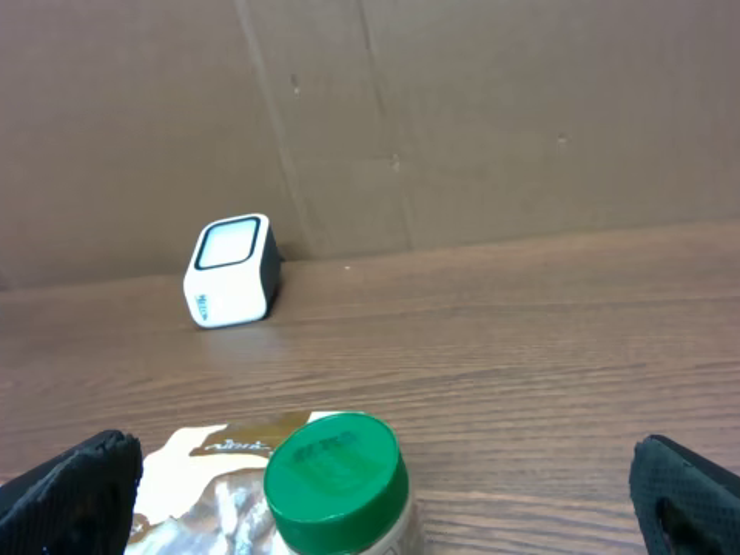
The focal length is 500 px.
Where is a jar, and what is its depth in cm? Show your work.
Pixel: (338, 478)
Edge pixels: (264, 483), (409, 483)
Span in the image = 409 − 264 = 145 px
Physical span ≈ 6.6 cm
Depth = focal length × physical span / span in the image = 500 × 6.6 / 145 = 22.8 cm
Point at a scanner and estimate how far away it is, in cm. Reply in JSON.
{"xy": [228, 270], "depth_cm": 55.5}
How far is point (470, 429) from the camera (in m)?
0.352
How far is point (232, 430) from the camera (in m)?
0.385
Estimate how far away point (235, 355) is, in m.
0.512
